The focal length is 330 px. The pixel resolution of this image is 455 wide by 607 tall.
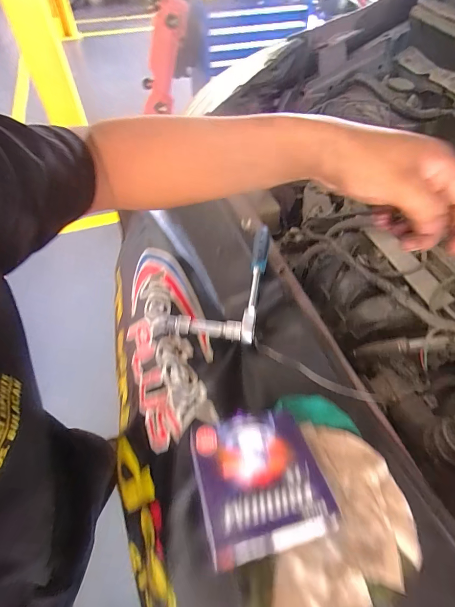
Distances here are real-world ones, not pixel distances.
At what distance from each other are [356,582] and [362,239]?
1.694 feet

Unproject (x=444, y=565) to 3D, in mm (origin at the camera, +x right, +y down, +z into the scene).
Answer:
(185, 223, 284)

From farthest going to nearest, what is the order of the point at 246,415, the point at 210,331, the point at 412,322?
the point at 412,322 → the point at 210,331 → the point at 246,415

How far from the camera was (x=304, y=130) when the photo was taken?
25.6cm

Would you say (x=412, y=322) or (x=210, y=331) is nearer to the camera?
(x=210, y=331)

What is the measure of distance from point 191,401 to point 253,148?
25.0cm

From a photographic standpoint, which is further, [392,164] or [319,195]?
[319,195]

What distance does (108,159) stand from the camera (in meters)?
0.323

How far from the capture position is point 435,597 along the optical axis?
27.1 cm

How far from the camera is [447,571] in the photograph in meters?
0.281

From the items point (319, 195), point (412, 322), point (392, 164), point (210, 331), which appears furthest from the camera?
point (319, 195)

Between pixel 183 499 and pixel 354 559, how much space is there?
0.151 meters

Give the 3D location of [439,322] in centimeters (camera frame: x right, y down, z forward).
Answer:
(28.9, 2.6, 45.5)

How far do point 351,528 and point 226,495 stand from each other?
0.113 meters

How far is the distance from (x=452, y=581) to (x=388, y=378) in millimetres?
279

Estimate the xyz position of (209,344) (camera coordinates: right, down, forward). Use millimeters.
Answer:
(-22, 50, 405)

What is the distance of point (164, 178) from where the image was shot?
1.087ft

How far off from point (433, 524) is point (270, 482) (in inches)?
6.45

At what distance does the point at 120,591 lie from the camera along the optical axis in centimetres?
106.1

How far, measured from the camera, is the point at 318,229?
2.157 ft

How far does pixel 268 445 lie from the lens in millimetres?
303

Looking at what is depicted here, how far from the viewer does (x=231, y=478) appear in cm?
28.1

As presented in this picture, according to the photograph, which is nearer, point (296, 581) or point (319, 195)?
point (296, 581)
